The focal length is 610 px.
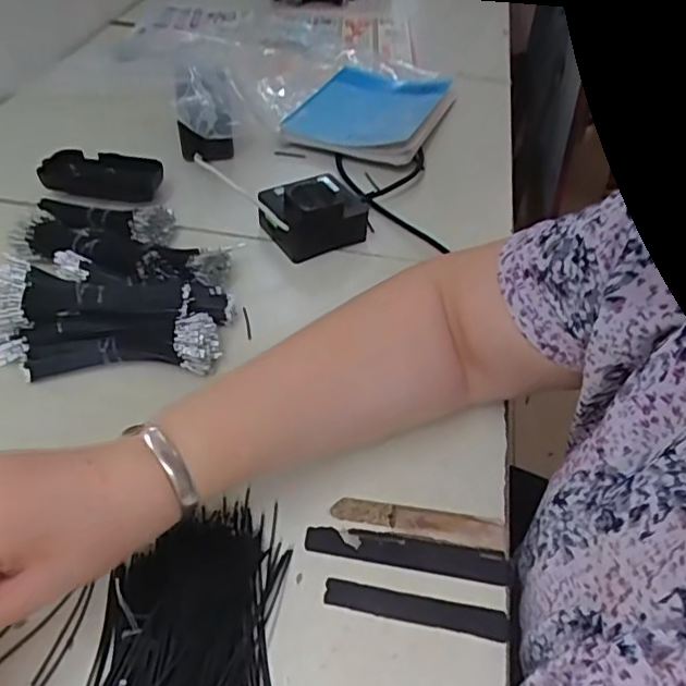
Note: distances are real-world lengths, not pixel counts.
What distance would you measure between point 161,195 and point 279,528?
0.354 meters

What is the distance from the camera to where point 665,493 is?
25.2 cm

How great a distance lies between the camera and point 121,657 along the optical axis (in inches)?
11.63

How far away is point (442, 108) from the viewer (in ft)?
2.314

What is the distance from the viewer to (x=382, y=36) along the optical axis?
88.2cm

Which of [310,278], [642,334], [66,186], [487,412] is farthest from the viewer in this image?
[66,186]

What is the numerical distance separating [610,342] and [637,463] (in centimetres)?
5.8

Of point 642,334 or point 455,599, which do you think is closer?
point 642,334

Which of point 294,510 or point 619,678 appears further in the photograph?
point 294,510

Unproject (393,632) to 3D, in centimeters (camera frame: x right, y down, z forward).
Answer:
(2.6, 15.1, 31.8)

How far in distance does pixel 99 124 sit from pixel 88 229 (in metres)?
0.245

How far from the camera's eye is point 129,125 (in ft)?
2.424

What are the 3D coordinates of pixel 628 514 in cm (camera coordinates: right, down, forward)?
(12.5, 7.5, 26.6)

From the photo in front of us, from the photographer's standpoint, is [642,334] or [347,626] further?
[347,626]

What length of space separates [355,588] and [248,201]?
1.184ft

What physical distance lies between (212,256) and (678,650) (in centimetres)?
39.1

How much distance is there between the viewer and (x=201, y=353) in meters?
0.422

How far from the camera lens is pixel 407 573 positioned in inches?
13.43

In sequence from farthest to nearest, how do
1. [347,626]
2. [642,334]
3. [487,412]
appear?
1. [487,412]
2. [347,626]
3. [642,334]

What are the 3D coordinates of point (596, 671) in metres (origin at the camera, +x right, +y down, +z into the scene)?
(0.103, 0.133, 0.247)

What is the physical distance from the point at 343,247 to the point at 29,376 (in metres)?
0.269

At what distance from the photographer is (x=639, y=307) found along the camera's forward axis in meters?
0.280

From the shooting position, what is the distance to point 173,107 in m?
0.586
